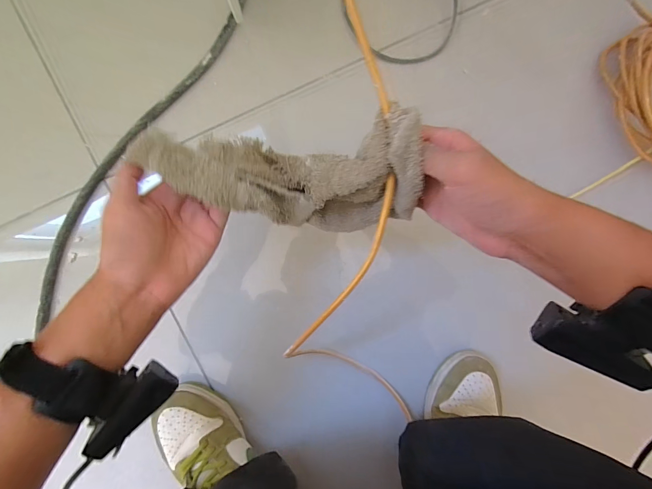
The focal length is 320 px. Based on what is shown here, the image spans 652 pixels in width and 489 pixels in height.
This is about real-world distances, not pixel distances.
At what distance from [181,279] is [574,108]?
0.56 meters

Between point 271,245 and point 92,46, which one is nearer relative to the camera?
point 92,46

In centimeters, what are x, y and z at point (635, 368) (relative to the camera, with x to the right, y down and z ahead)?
(20.7, 8.3, 21.5)

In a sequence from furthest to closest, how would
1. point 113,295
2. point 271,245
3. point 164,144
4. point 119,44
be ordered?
point 271,245 > point 119,44 > point 164,144 > point 113,295

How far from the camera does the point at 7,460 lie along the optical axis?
0.19 meters

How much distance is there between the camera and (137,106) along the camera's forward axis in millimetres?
501

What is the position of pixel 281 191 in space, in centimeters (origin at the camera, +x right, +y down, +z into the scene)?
(-3.9, -4.6, 28.3)

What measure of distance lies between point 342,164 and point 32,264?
1.526 ft

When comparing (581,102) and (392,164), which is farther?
(581,102)

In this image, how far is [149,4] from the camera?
523mm

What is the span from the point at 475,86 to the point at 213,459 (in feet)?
1.95

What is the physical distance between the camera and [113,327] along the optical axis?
225mm

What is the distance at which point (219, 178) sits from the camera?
9.77 inches

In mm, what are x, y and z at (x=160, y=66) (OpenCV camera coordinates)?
(-273, -294, 531)

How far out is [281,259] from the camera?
103.7 cm

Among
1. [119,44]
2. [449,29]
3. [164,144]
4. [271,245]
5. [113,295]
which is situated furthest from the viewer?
[271,245]

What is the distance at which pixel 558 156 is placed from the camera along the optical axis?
47.1 cm

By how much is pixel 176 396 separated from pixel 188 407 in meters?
0.02

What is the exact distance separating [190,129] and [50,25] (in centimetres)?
23.8

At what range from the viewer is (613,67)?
0.44m

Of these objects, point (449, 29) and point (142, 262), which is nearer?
point (142, 262)

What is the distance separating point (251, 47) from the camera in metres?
0.43

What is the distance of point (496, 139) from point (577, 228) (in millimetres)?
320
